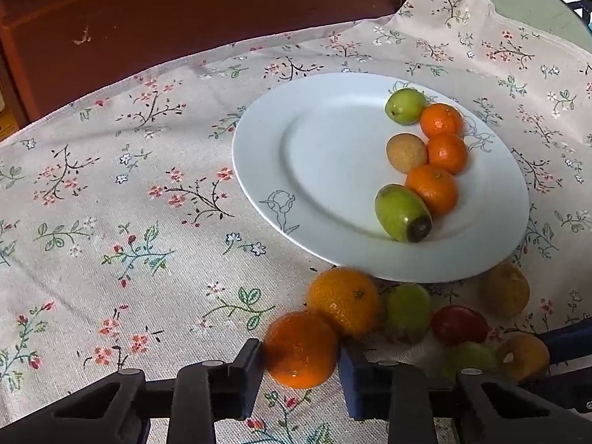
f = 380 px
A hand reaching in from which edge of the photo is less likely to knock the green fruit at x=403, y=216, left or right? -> left
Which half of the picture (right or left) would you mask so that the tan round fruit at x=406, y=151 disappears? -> right
